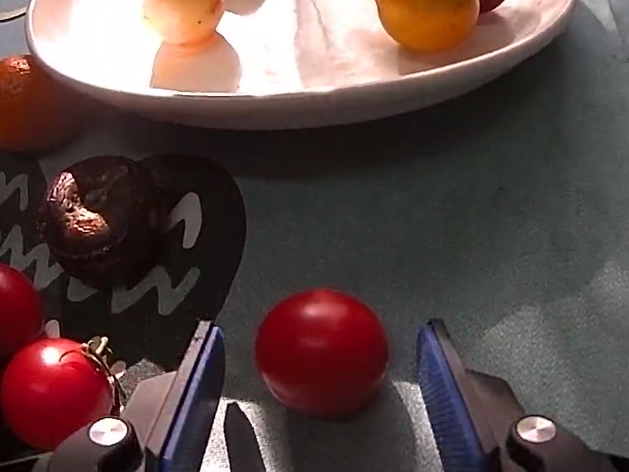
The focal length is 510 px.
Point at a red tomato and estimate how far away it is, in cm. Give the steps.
Location: (320, 346)
Endpoints: (256, 333), (384, 371)
Size in pixels = √((384 - 256)² + (371 - 333)²) = 134 px
Real size ≈ 3.0 cm
Distance from the camera = focal length · real size / size in pixels = 510 · 3.0 / 134 = 11.4 cm
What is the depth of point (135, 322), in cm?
14.1
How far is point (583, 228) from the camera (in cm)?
14.3
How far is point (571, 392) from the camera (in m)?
0.114
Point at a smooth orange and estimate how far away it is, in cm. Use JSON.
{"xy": [26, 111], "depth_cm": 16.7}
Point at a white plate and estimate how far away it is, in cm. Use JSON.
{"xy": [301, 51], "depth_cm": 19.6}
